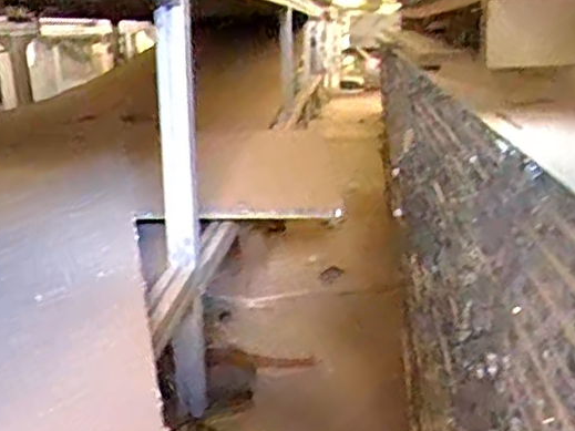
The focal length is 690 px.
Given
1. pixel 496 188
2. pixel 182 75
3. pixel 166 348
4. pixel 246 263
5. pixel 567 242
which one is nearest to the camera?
pixel 567 242

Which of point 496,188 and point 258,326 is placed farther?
point 258,326

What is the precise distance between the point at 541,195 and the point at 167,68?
683 mm

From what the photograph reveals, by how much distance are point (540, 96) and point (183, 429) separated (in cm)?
76.7

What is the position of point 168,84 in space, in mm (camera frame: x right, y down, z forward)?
(-164, -180, 940)

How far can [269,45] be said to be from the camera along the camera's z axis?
250.3 centimetres

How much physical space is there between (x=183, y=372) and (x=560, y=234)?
33.88 inches

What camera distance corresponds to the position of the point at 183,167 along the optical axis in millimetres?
980

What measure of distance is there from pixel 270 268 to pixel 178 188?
70.9 cm

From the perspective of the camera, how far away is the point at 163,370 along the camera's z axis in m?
1.052

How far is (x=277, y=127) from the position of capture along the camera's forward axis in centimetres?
267.1

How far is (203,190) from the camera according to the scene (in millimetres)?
2730

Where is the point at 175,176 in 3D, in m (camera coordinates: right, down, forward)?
(-0.161, -0.056, 0.984)

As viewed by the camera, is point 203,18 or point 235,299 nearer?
point 235,299

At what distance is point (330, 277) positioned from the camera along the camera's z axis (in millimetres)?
2160

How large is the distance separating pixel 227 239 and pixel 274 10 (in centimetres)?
133.5

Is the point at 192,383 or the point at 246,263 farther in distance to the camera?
the point at 246,263

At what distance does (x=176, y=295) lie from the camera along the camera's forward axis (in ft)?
3.327

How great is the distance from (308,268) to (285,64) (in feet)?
2.841

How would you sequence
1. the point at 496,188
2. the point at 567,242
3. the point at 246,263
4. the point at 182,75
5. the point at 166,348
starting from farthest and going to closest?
the point at 246,263 → the point at 166,348 → the point at 182,75 → the point at 496,188 → the point at 567,242

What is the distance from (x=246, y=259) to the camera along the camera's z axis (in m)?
1.656

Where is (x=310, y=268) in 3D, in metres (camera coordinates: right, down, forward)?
(0.073, 0.168, 2.170)

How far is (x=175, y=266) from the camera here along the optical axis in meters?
1.014
